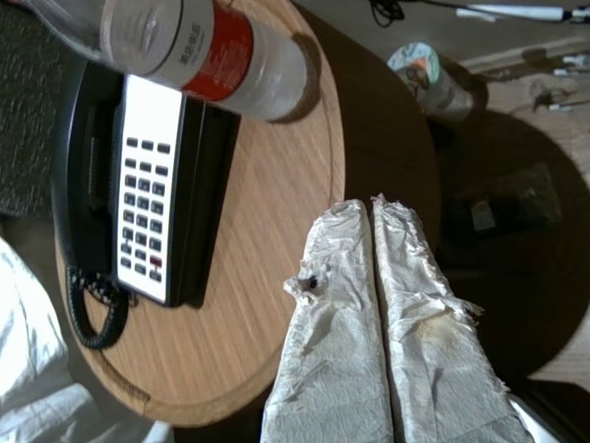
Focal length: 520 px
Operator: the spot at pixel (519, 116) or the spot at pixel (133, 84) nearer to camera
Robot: spot at pixel (133, 84)
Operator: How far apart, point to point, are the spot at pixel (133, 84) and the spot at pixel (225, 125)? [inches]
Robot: 3.6
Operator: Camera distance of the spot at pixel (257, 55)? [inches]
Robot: 14.2
